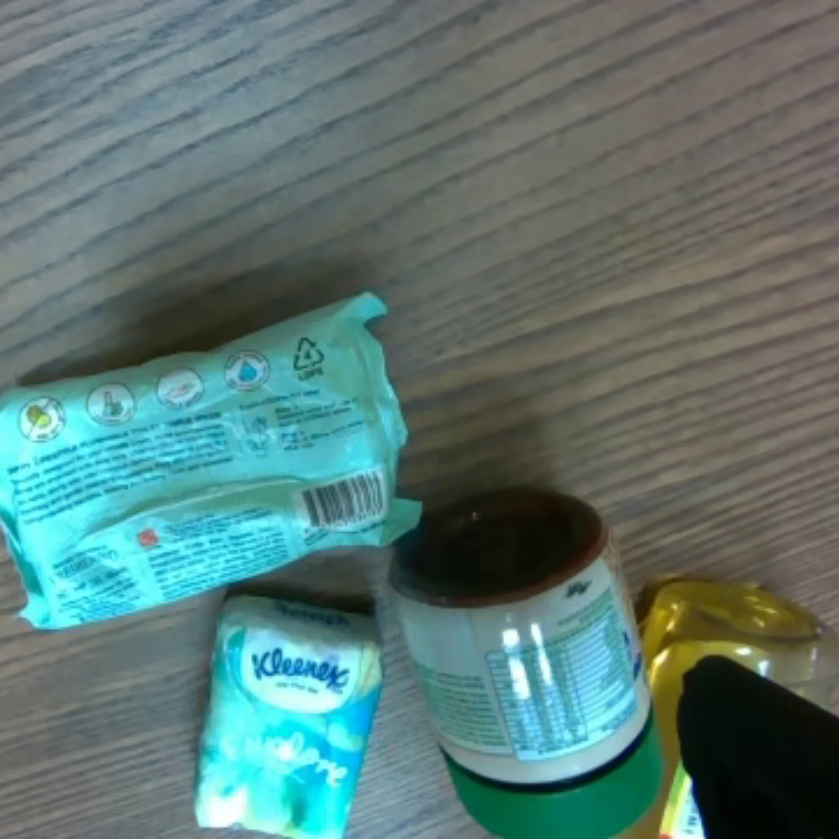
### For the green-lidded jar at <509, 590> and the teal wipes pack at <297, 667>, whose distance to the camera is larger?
It would be the teal wipes pack.

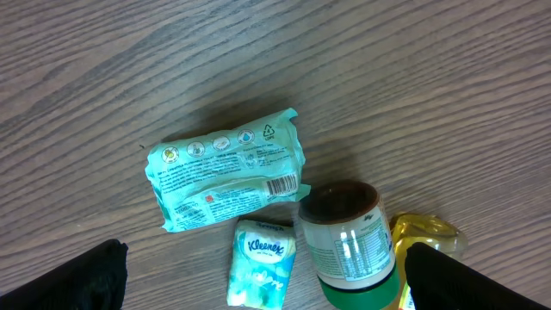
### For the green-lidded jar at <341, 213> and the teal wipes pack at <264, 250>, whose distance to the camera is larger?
It would be the teal wipes pack.

